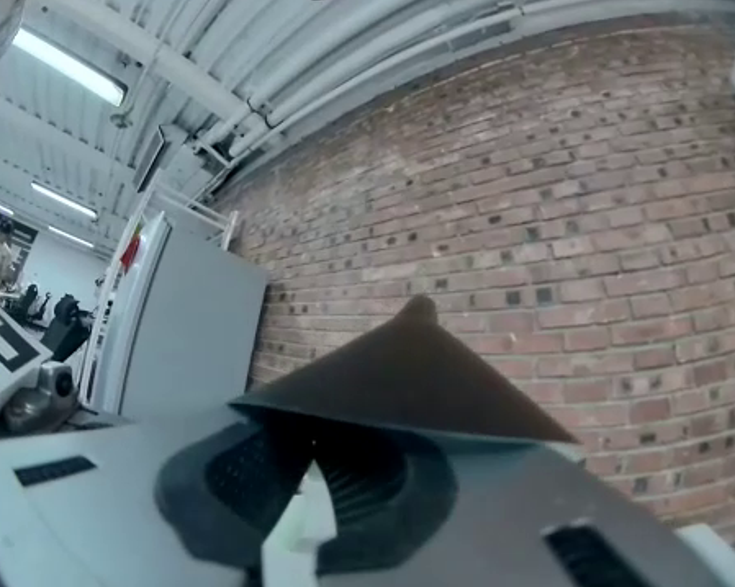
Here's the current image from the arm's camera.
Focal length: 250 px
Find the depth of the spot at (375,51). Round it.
90 centimeters
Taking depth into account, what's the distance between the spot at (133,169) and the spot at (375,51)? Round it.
324 centimeters
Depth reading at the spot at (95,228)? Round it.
313 centimeters
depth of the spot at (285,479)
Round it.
8 centimeters
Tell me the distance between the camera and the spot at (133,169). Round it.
196 centimeters
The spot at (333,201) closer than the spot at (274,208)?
yes
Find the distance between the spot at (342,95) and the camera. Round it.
122 centimeters
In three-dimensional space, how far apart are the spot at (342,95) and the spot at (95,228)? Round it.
598 centimeters
